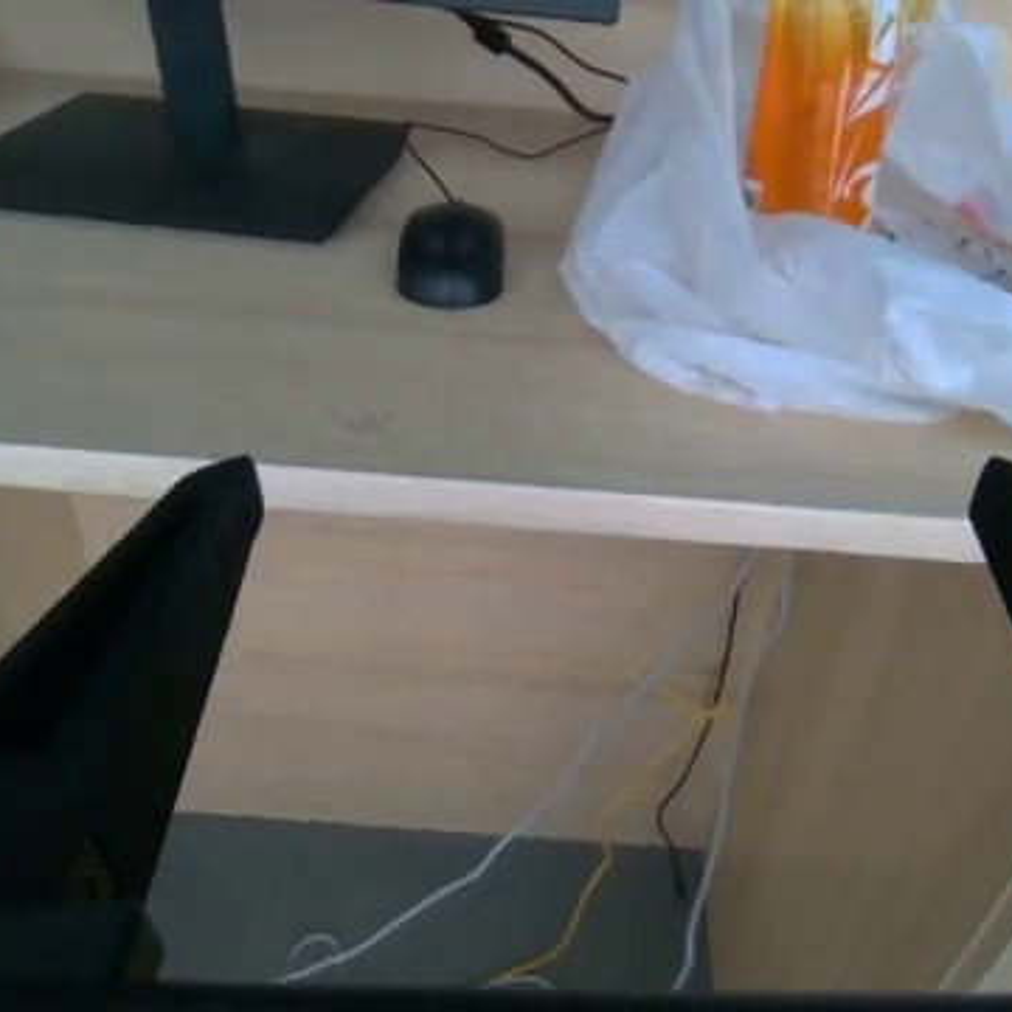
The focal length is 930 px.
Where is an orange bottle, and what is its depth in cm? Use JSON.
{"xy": [841, 40], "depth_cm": 37.6}
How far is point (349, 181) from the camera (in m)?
0.526
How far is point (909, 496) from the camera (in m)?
0.331
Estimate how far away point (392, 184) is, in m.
0.553
